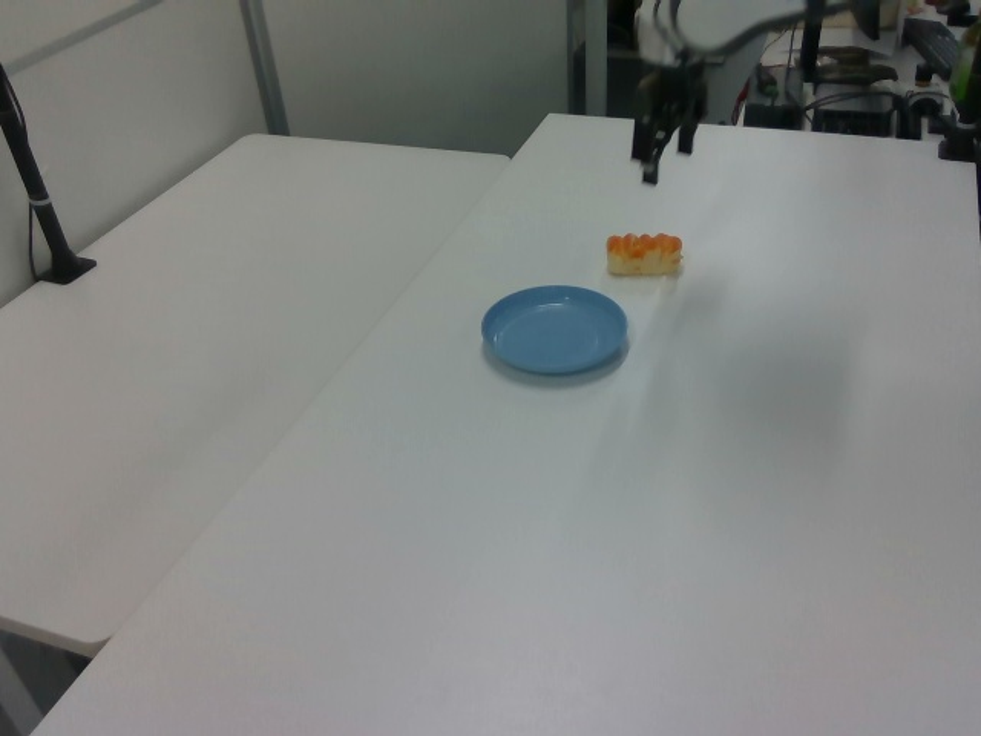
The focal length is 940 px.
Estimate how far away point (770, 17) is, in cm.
95.6
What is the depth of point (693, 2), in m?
0.976
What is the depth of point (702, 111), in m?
1.272
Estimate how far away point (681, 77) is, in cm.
115.3
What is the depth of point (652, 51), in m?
1.137
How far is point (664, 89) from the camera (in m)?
1.167
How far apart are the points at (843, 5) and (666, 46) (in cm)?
24.6
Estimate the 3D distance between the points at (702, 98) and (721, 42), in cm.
27.1
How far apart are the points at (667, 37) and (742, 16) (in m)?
0.161
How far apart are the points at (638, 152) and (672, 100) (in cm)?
7.8
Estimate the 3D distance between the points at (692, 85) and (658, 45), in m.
0.073
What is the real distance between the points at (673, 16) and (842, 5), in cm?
17.3
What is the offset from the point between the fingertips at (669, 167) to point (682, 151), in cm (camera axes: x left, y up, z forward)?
-2.4, 2.8, 2.3
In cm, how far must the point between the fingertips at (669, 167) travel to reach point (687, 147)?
4.4
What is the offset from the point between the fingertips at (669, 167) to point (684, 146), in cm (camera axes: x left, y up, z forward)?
-2.4, 3.3, 1.7
